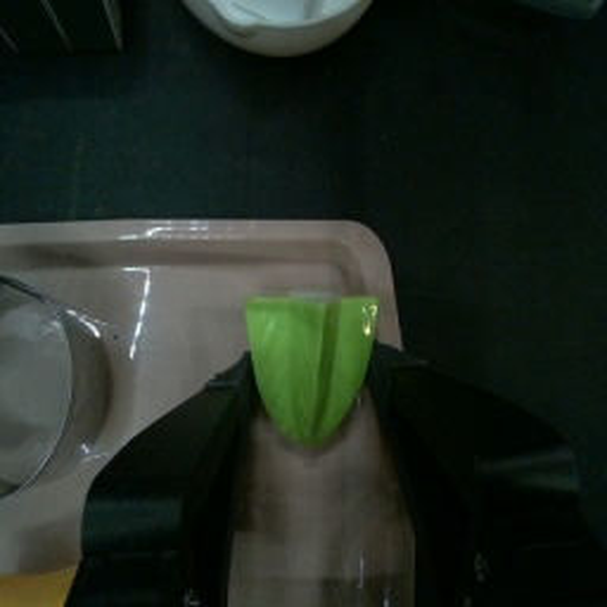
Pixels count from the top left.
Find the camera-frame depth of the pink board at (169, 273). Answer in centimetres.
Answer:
14.5 cm
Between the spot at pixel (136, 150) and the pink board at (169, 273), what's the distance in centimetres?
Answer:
4.1 cm
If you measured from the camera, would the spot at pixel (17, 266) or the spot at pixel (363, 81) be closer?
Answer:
the spot at pixel (17, 266)
